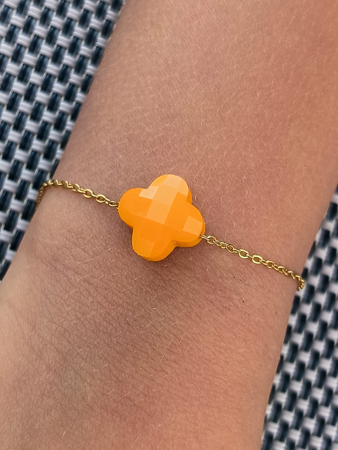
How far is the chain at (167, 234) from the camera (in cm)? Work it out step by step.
Edges: (40, 188), (304, 284)
Physical span ≈ 6.3 cm
Apparent span = √((304 - 40)² + (284 - 188)²) = 281 px
Focal length ≈ 310 px
Depth = focal length × physical span / apparent span = 310 × 6.3 / 281 = 7.0 cm
